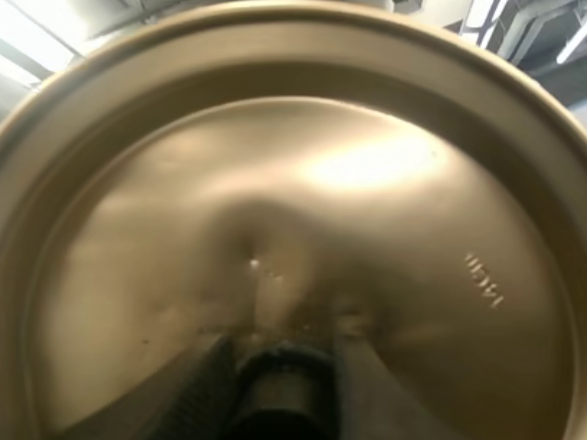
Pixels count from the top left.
[INFO] depth at point (22, 77): 2.0 m
[INFO] point (462, 15) depth value: 4.1 m
[INFO] point (104, 31) depth: 2.2 m
[INFO] closer: point (443, 18) or point (65, 55): point (65, 55)
[INFO] 3D distance between point (443, 18) and point (22, 77): 3.1 m
